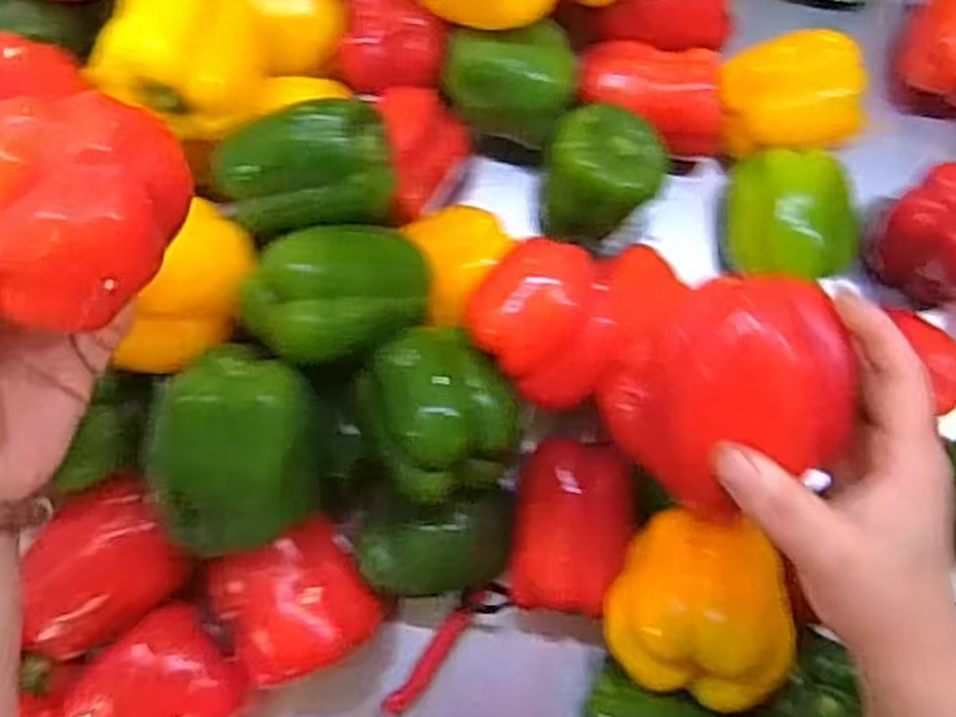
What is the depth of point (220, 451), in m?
0.428
